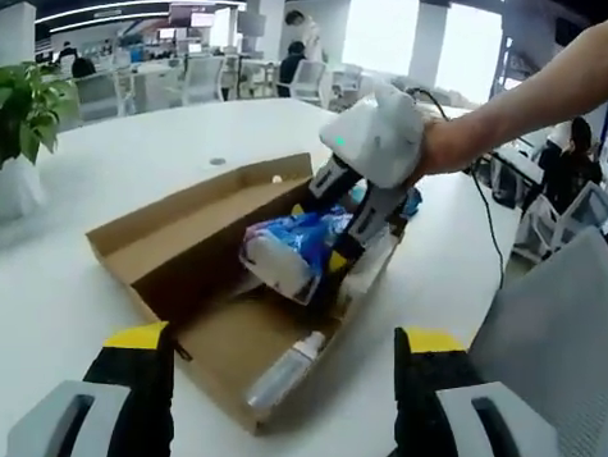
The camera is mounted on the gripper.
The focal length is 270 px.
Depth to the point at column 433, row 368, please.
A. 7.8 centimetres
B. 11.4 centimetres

A

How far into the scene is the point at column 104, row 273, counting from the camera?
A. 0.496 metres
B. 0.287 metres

B

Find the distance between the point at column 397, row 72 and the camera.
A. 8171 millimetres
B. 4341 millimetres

B

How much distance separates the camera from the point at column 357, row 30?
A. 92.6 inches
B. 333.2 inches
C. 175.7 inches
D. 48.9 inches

C

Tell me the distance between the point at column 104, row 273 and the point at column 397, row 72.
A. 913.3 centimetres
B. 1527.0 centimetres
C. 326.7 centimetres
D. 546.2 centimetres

D

